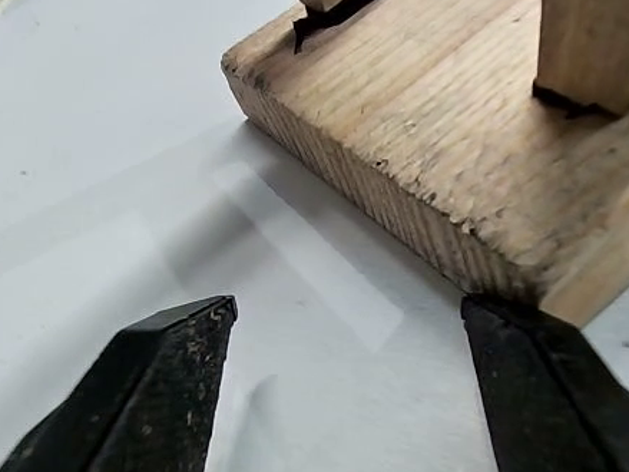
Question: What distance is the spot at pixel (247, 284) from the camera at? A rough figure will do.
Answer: Around 14 centimeters.

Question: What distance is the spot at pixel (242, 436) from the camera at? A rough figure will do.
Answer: Around 10 centimeters.

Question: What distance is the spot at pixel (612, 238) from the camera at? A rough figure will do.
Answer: Around 8 centimeters.

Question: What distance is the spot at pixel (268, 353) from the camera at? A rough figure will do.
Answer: Around 12 centimeters.

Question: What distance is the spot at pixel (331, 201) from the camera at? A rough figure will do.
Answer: Around 15 centimeters.

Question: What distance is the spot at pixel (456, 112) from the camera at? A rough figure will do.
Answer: Around 11 centimeters.

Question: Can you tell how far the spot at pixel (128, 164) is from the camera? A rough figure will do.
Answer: Around 20 centimeters.

